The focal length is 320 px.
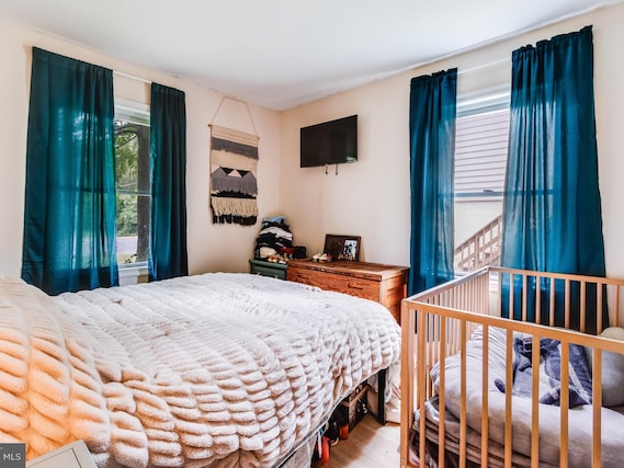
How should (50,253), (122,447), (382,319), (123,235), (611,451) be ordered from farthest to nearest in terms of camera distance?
(123,235)
(50,253)
(382,319)
(611,451)
(122,447)

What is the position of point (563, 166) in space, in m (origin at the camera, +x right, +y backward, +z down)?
(1.60, -2.11, -0.43)

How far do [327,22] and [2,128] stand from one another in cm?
233

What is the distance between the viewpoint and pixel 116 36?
229cm

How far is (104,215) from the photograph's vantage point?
8.17 feet

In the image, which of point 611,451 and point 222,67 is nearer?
point 611,451

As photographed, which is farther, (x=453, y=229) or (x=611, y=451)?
(x=453, y=229)

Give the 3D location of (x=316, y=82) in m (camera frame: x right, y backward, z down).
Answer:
(0.04, -3.13, -1.47)

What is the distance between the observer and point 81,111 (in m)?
2.39

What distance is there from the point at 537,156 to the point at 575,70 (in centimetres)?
55

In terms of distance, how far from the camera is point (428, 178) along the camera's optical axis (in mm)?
2702

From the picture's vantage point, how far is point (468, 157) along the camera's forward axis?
2665 mm

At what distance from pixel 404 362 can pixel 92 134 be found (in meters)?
2.71

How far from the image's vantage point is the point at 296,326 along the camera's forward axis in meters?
1.53

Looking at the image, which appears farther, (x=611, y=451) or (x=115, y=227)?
(x=115, y=227)

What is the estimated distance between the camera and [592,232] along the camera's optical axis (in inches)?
80.5

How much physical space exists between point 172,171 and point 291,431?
2476mm

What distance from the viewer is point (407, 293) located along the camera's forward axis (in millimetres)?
2883

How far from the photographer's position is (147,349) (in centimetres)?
124

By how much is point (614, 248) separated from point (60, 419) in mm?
2773

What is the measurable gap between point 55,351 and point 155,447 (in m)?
0.36

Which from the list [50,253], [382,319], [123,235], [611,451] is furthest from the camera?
[123,235]

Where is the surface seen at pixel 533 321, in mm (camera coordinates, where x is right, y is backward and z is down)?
(1476, -2199, 586)
